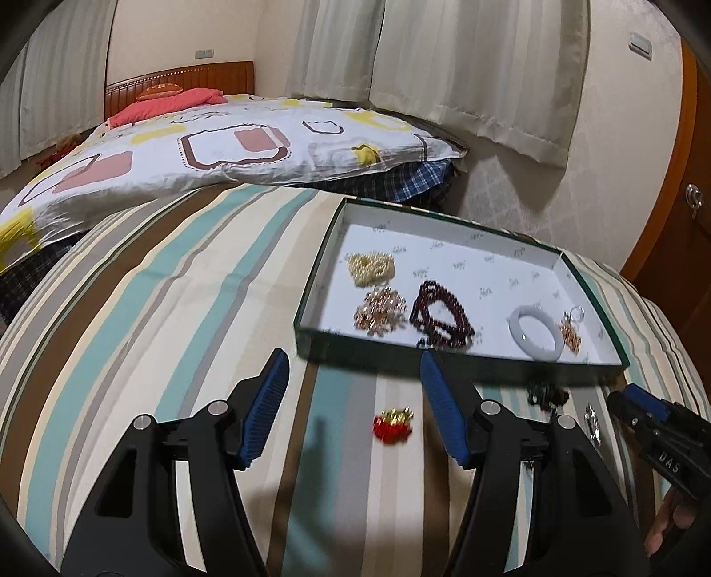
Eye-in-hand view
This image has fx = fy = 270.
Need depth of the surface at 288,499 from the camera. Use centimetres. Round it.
I'd say 11 cm.

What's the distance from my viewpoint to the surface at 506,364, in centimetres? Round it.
Estimated at 17 cm.

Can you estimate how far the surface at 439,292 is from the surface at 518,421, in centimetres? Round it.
I'd say 20 cm.

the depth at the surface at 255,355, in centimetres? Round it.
About 18 cm from the camera.

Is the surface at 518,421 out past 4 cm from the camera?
yep

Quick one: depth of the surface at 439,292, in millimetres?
The surface at 439,292 sits about 254 mm away.

